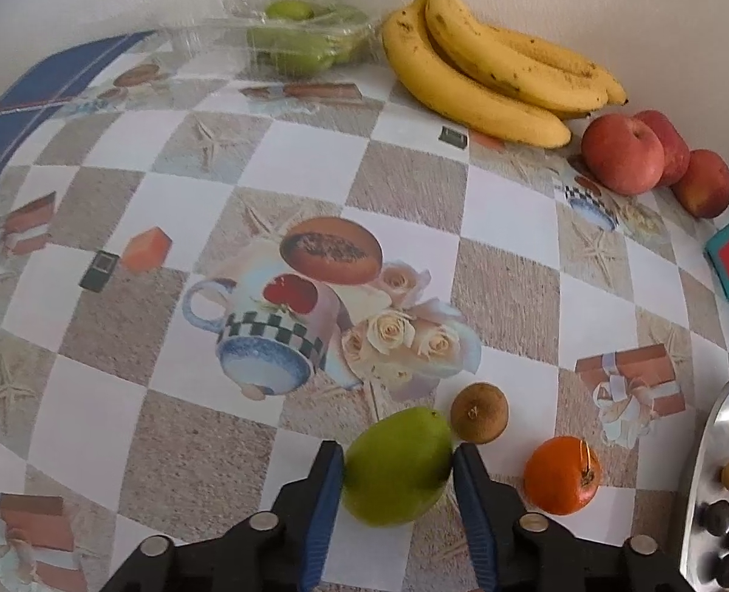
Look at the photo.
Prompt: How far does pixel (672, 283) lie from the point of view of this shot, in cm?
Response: Maybe 22.3 cm.

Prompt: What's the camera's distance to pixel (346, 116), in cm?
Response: 24.3 cm or so.

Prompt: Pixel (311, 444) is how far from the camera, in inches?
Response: 5.9 in.

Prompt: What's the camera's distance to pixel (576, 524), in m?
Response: Roughly 0.140 m.

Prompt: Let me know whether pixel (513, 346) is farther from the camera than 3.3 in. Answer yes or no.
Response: yes

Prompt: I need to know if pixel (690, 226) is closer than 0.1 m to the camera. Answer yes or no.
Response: no

